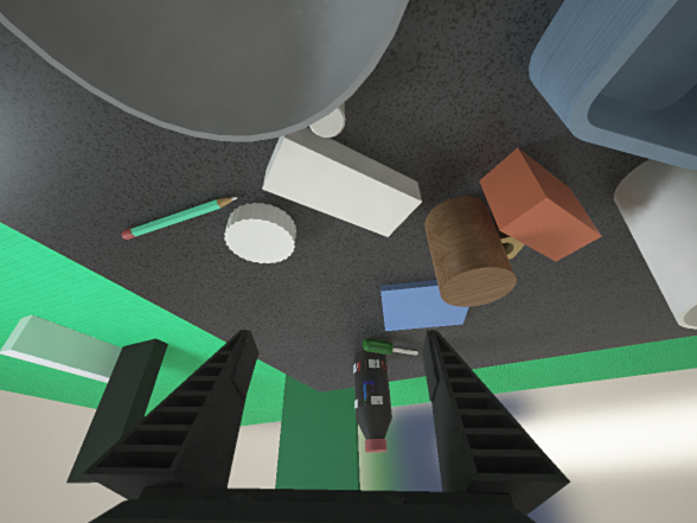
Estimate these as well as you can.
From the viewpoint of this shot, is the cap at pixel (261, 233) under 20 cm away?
no
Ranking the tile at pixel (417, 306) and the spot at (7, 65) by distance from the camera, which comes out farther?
Probably the tile at pixel (417, 306).
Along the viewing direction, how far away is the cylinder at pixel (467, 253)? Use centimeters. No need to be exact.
It's about 21 cm away.
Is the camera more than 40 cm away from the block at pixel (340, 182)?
no
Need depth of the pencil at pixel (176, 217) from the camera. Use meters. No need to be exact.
Looks like 0.25 m.
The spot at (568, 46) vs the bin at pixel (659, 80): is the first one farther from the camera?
no
